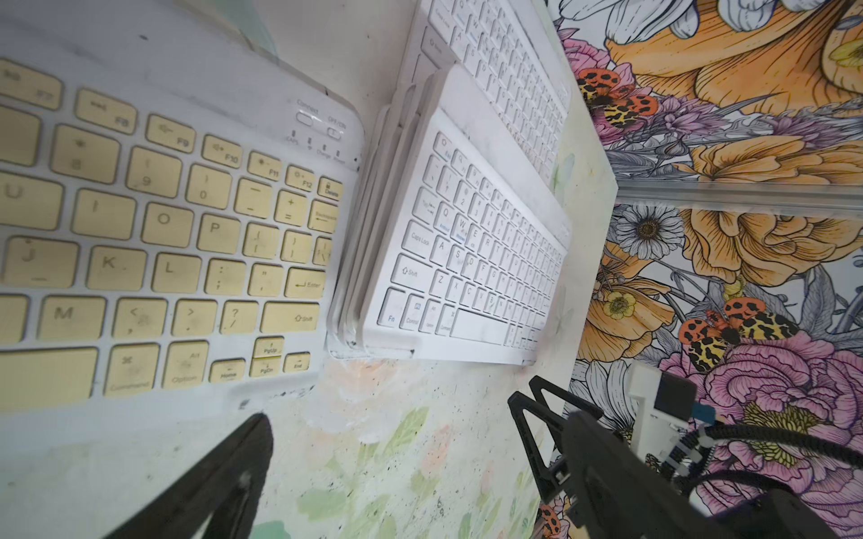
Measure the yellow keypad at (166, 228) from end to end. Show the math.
Real size ≈ 1.4 cm
Endpoints: (164, 244), (171, 206)
Apparent size = √((171 − 164)² + (244 − 206)²) = 39 px
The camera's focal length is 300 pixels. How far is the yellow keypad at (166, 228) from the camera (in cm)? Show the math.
Depth = focal length × real size ÷ apparent size = 300 × 1.4 ÷ 39 = 10.8 cm
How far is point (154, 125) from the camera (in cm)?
10.9
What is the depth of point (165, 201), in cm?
11.6
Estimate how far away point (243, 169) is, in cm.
13.2
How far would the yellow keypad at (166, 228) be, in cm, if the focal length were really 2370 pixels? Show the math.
Depth = focal length × real size ÷ apparent size = 2370 × 1.4 ÷ 39 = 85.1 cm
